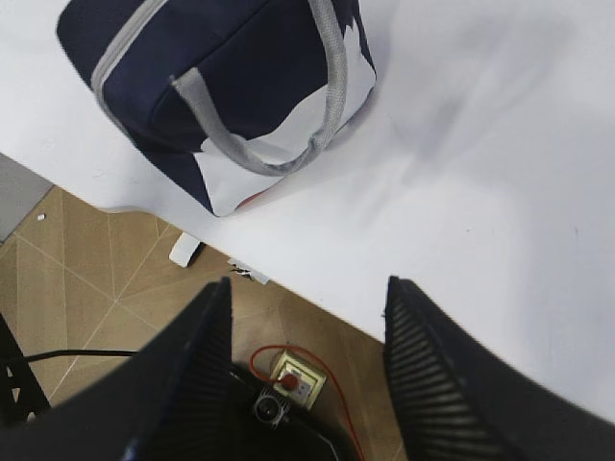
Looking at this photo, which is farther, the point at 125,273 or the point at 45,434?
the point at 125,273

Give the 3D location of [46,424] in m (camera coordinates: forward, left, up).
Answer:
(0.064, 0.036, -0.029)

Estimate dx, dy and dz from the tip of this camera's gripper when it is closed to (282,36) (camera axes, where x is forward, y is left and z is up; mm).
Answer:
(230, 19, 156)

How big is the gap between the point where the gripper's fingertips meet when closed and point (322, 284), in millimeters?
348

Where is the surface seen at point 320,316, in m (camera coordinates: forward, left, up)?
(1.313, -0.030, -0.288)

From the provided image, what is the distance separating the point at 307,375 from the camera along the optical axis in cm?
123.9

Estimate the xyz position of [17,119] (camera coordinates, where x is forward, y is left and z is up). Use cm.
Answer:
(60.5, 37.1, 11.9)

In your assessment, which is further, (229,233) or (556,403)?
(229,233)

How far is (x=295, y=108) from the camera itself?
0.408m

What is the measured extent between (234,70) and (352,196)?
19.8 centimetres

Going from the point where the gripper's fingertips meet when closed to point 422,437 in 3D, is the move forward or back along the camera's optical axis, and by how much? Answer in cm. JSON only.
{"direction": "back", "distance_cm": 3.1}

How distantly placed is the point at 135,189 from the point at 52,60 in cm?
24.4

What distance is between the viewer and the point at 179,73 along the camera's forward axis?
1.076 ft

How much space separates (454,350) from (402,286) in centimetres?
2.8

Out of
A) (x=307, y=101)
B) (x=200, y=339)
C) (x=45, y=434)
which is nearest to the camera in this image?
(x=45, y=434)

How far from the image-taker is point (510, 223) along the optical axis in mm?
456

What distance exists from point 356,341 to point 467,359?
123.6 cm

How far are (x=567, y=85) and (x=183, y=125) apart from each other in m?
0.394

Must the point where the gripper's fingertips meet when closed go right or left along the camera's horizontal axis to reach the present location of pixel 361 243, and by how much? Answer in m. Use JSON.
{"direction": "right", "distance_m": 0.054}

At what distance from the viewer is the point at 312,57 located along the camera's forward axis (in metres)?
0.378

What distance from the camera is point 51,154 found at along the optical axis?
0.576 metres

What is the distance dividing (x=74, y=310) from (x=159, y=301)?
0.907 ft

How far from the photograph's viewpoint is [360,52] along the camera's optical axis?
465 mm

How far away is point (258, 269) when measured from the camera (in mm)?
483

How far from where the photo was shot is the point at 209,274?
1418 mm

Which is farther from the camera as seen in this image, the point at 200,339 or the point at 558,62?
the point at 558,62

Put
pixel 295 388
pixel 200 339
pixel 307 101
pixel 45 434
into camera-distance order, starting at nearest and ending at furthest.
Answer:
pixel 45 434
pixel 200 339
pixel 307 101
pixel 295 388
